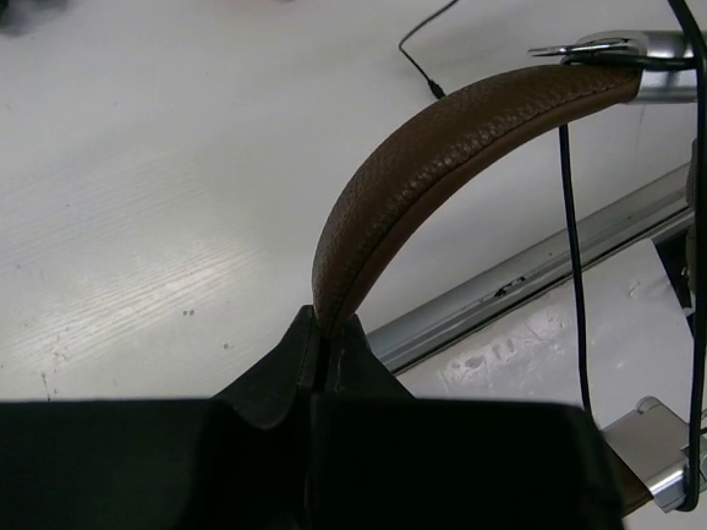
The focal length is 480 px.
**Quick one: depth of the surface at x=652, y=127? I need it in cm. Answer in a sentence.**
In camera coordinates, the surface at x=652, y=127 has a depth of 48.3 centimetres.

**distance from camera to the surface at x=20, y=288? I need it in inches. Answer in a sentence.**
From the viewpoint of this photo, the surface at x=20, y=288 is 14.3 inches away.

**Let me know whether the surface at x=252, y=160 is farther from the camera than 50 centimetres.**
No

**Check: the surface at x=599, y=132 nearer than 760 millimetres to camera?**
Yes

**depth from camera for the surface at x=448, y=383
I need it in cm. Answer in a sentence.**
The camera is separated from the surface at x=448, y=383 by 41.8 centimetres.

